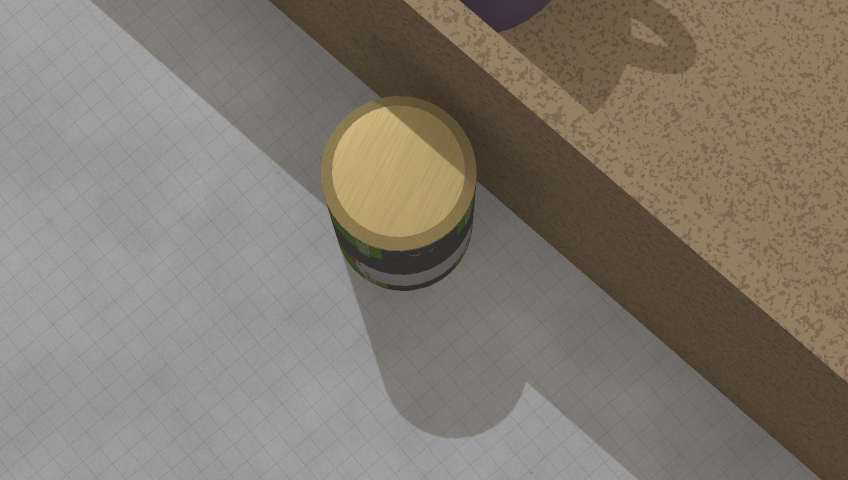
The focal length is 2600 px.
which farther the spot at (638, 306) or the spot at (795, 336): spot at (638, 306)
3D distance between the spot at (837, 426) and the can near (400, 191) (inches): 6.5
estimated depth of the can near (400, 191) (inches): 34.5
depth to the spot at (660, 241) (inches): 32.2
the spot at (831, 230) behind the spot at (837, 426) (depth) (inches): 5.6
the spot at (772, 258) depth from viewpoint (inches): 39.6
